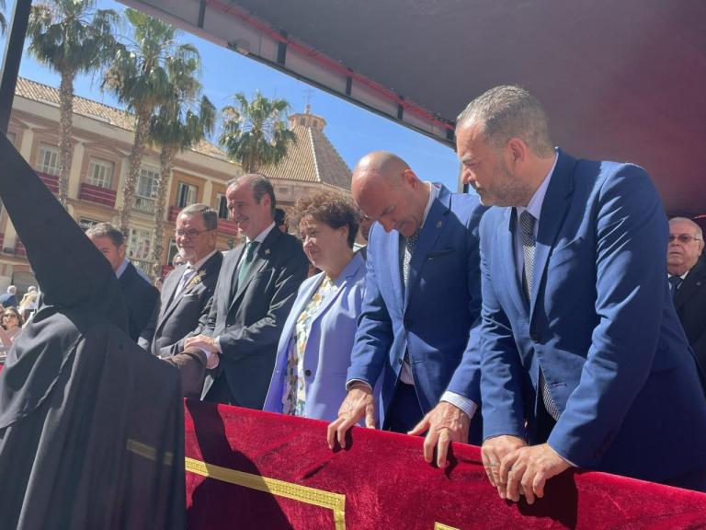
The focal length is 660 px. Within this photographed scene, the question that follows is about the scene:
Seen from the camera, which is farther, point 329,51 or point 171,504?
point 329,51

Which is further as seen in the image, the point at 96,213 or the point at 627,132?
the point at 96,213

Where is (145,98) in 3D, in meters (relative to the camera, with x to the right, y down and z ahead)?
(-7.46, -5.97, 23.49)

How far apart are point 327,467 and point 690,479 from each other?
1052mm

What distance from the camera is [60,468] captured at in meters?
2.02

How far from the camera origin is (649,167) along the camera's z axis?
19.4 feet

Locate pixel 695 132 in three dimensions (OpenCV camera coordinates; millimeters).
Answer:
(2607, -1014, 5216)

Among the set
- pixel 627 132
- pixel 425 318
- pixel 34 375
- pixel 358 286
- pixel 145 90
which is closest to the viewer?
pixel 34 375

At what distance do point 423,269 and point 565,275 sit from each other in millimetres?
900

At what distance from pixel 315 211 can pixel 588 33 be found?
6.94 feet

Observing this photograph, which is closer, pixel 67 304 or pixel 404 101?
pixel 67 304

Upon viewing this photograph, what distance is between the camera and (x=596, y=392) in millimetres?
1590

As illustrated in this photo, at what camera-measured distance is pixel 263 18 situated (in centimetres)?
441

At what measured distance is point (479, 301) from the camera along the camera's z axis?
8.47ft

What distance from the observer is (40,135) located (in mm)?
35382

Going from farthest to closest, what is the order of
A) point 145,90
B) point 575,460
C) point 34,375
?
1. point 145,90
2. point 34,375
3. point 575,460

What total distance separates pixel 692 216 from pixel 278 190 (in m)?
38.8

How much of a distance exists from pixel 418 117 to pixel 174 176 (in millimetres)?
36730

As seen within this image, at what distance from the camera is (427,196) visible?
9.36 feet

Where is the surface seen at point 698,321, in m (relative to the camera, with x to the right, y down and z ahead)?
(2.00, 0.33, 3.97)

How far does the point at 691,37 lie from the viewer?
4.09m

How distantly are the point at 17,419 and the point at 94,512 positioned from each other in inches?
15.2

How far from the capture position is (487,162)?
6.42 feet
